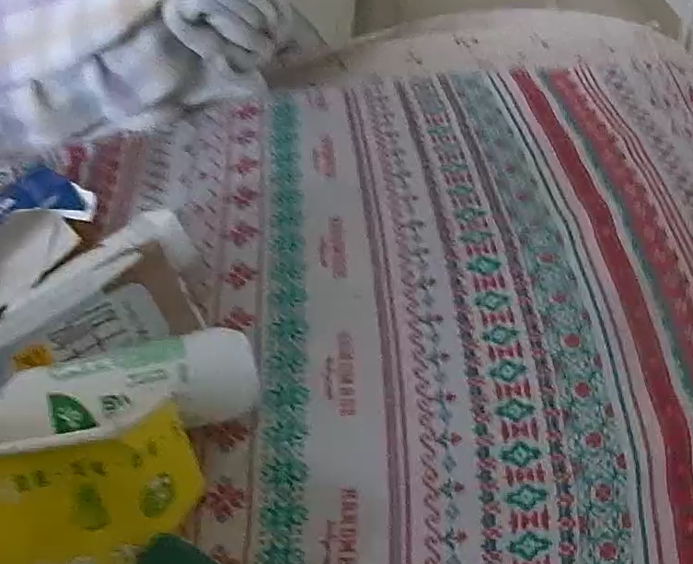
depth of the spot at pixel (x=99, y=285)
around 220 mm
How far away from the viewer does the spot at pixel (x=568, y=266) sit?
around 260 mm
Is the spot at pixel (x=67, y=124) out past 200 mm from the camera?
yep
Please report the distance between the lens and the spot at pixel (x=691, y=430).
around 202 mm
Of the spot at pixel (x=430, y=43) and the spot at pixel (x=144, y=62), which has the smaller depth?
the spot at pixel (x=144, y=62)
what is distance of the spot at pixel (x=601, y=185) to the camera
around 293 mm
